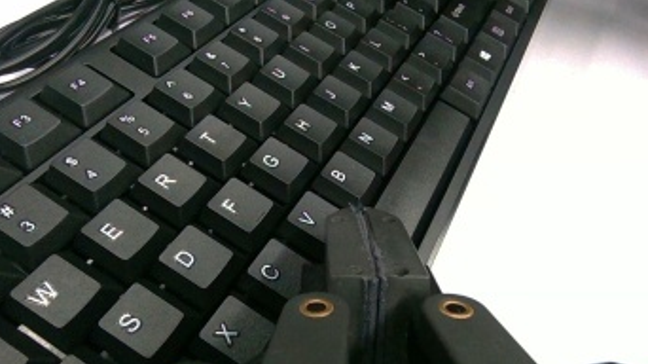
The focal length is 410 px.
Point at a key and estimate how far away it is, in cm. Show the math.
Pixel: (207, 150)
Opposite edges: (191, 130), (241, 164)
Size in the image = sqrt((241 - 191)**2 + (164 - 130)**2) = 60 px
True size ~ 1.7 cm
Distance = focal length * true size / size in the image = 410 * 1.7 / 60 = 11.6 cm
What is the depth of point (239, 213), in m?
0.111
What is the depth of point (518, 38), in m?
0.199
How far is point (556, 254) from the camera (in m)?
0.151
